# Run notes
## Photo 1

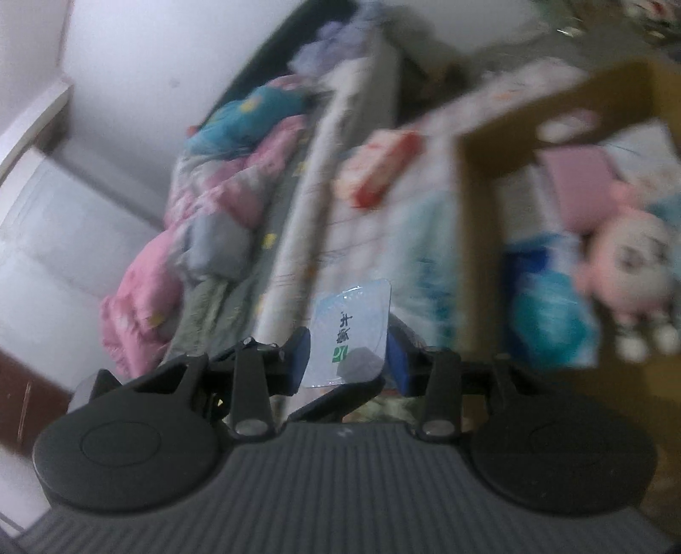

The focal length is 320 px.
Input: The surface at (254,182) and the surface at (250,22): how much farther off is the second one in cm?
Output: about 60.3 cm
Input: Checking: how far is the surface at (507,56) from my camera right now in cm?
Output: about 125.4 cm
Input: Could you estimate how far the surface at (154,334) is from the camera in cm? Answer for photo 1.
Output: about 116.6 cm
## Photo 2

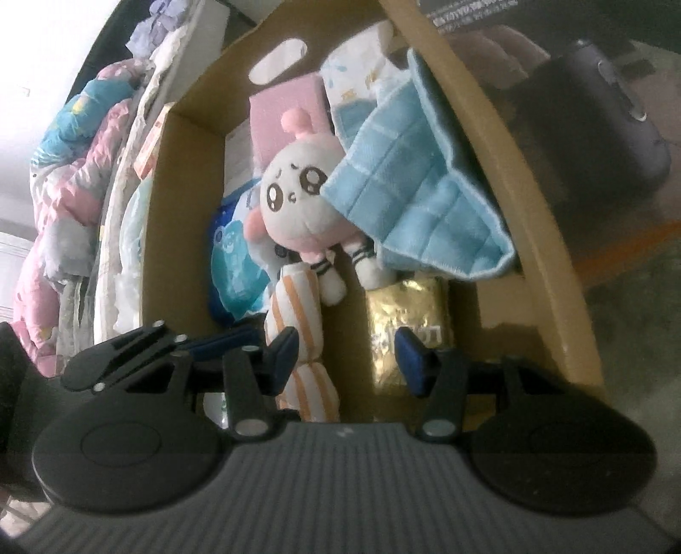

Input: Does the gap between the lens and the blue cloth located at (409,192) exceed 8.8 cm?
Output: yes
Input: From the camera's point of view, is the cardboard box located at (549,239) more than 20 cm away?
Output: no
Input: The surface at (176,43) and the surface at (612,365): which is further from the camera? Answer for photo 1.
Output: the surface at (176,43)
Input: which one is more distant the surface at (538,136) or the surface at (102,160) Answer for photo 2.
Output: the surface at (102,160)
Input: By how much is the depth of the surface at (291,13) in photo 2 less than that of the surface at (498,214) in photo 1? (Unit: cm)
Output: 11.3 cm
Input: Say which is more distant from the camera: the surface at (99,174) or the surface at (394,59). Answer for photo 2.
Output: the surface at (99,174)
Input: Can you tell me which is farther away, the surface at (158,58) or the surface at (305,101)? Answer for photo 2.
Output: the surface at (158,58)
